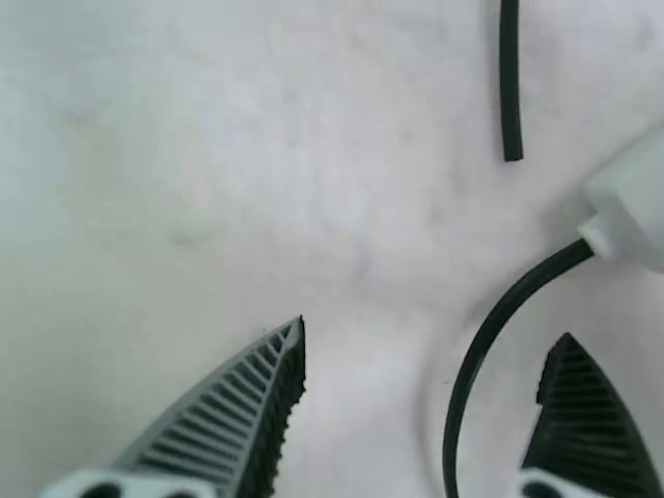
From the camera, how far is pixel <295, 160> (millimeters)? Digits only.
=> 133
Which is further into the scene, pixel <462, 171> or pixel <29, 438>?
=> pixel <29, 438>
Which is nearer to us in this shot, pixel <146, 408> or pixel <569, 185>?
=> pixel <569, 185>
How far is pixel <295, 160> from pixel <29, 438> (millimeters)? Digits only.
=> 129
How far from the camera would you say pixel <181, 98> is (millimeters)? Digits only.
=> 135
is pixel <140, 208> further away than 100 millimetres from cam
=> Yes.
